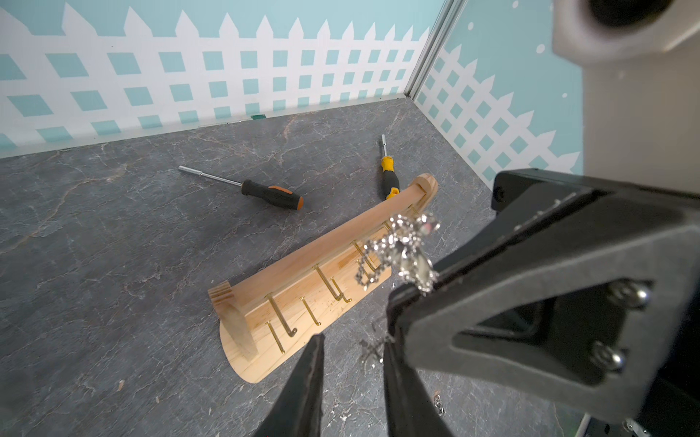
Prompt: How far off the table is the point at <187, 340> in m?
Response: 0.000 m

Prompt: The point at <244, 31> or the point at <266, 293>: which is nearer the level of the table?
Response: the point at <244, 31>

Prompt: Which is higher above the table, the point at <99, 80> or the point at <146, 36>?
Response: the point at <146, 36>

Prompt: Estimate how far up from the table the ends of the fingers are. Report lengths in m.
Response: 0.254 m

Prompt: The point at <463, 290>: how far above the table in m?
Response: 0.301 m

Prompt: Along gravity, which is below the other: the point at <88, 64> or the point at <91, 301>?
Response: the point at <91, 301>

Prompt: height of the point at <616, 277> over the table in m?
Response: 0.319 m

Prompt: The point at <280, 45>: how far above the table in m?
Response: 0.111 m

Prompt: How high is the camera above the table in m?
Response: 0.357 m

